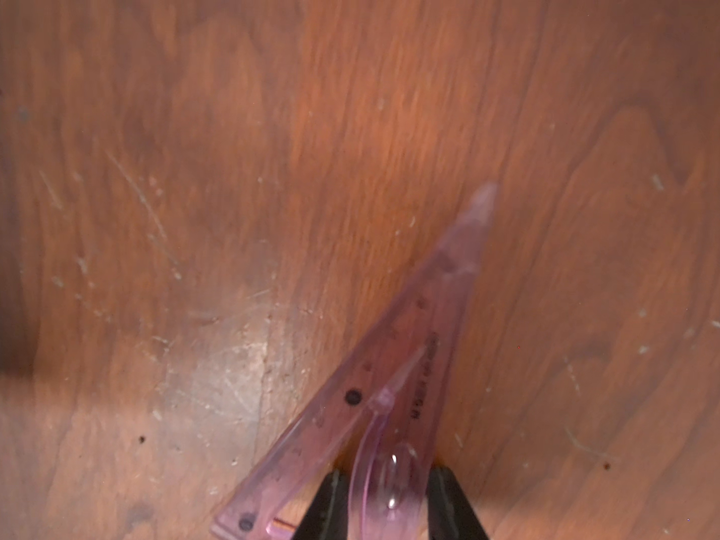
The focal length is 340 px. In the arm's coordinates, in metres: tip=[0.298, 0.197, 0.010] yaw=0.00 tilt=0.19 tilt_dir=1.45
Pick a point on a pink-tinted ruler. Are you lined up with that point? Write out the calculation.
Pink-tinted ruler: pixel (384, 388)
Spot straight below the gripper: (396, 491)
Gap right in the image ≈ -0.003 m
Gap up in the image ≈ 0.030 m
Image right, in the arm's axes = (cos(yaw), sin(yaw)) = (cos(0.00), sin(0.00)) = (1.000, 0.000)
Image up, in the arm's axes = (-sin(yaw), cos(yaw)) = (0.000, 1.000)
Move = gap right · image right + gap up · image up = -0.003 · (1.000, 0.000) + 0.030 · (0.000, 1.000) = (-0.003, 0.030) m
New position = tip + move = (0.298, 0.197) + (-0.003, 0.030) = (0.295, 0.227) m
Length of the move = √((-0.003)² + 0.030²) = 0.030 m
Lined up (within 0.02 m)? 0.030 ≥ 0.02, so no
